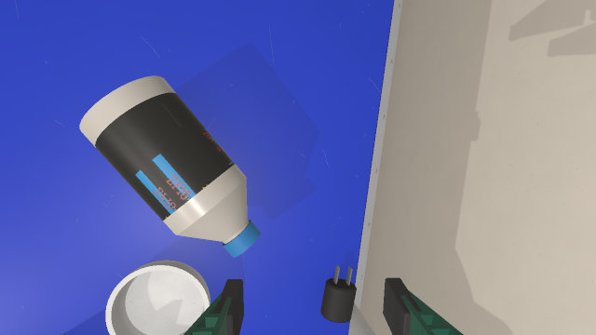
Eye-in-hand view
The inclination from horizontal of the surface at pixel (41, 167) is 0°.
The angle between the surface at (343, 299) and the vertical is 89°.
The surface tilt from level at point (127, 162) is 31°.
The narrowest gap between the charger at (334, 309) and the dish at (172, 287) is 10 centimeters.
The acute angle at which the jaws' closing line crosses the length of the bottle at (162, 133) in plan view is 51°.
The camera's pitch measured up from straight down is 10°.
